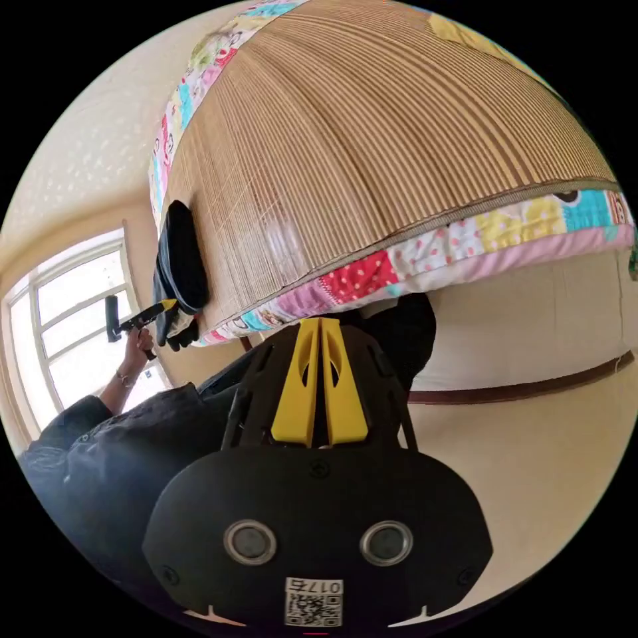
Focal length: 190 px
> What's the camera depth reading for the spot at x=353, y=304? (in centimetres) Return JSON.
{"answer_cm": 32.1}
